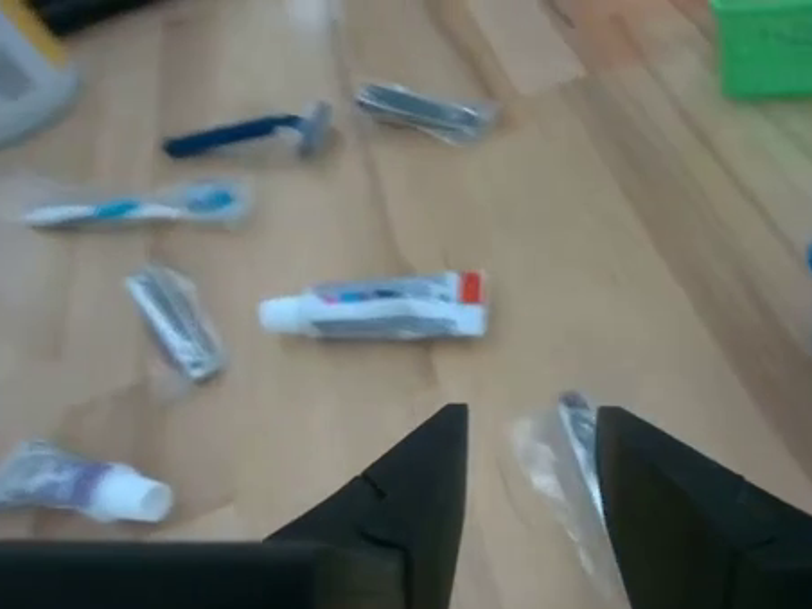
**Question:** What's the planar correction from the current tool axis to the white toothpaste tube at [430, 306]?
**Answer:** left 3.6 centimetres / down 2.4 centimetres

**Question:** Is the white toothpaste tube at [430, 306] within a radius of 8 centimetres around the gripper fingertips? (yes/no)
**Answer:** no

